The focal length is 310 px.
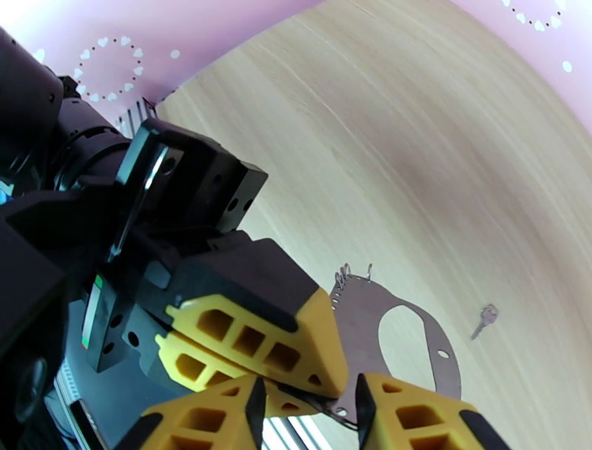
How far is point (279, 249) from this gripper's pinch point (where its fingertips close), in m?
0.056

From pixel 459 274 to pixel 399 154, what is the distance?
0.634ft

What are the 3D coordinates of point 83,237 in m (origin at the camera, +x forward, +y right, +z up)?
(0.078, -0.069, -0.001)

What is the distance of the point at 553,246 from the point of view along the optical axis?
1.146 feet

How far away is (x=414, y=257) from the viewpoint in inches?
15.63

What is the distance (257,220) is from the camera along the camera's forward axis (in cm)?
45.8

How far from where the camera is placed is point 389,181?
1.407 ft

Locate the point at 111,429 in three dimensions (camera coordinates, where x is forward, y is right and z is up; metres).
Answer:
(0.419, -0.391, -0.395)

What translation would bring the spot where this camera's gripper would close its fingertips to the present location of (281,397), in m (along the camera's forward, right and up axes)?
(0.002, -0.010, -0.005)

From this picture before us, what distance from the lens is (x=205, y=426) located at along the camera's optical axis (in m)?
0.072

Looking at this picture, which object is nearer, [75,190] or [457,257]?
[75,190]

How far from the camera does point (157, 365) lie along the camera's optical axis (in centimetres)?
8.9

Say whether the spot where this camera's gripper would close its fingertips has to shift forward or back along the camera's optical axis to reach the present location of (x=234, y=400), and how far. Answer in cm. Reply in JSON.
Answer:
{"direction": "back", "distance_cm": 1.8}

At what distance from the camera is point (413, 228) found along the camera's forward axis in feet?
1.333

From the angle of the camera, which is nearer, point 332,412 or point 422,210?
point 332,412

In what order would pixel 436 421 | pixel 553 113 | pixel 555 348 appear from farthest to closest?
pixel 553 113, pixel 555 348, pixel 436 421

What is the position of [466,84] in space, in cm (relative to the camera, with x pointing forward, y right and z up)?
(43.8, 28.0, 25.8)

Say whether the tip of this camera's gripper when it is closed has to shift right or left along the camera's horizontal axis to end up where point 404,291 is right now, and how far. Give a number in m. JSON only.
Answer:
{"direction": "right", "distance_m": 0.127}

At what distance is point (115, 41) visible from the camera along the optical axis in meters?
0.442

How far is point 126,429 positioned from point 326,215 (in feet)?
1.787

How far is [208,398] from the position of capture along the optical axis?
0.072m

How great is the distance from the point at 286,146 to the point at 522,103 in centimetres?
43.1

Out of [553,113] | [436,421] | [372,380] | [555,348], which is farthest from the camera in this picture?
[553,113]

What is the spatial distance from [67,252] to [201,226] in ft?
0.173

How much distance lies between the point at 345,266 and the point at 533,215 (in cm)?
30.0

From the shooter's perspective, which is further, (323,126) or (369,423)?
(323,126)

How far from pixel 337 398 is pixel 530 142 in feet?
1.669
